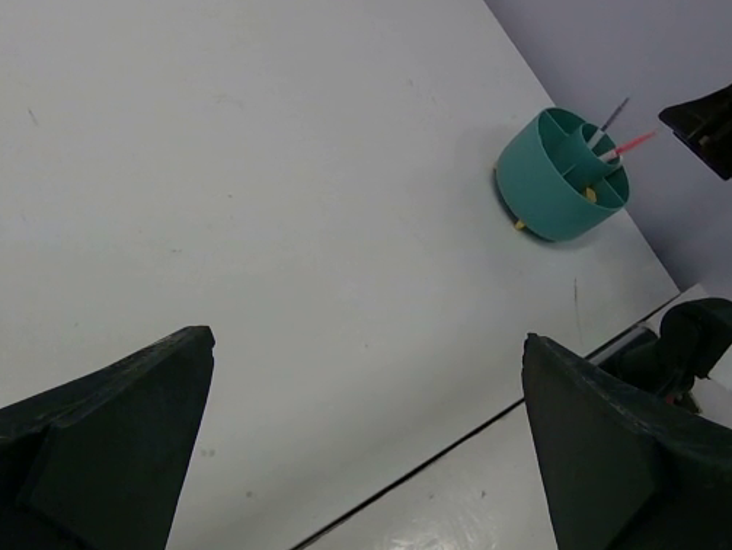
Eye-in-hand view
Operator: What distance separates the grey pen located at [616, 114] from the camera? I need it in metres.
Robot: about 0.857 m
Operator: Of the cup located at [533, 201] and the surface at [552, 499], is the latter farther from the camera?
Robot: nope
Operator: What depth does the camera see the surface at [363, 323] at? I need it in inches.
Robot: about 20.2 in
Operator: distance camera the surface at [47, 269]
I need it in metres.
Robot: about 0.403 m
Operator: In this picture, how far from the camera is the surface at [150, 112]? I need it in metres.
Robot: about 0.509 m
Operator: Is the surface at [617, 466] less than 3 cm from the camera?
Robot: nope
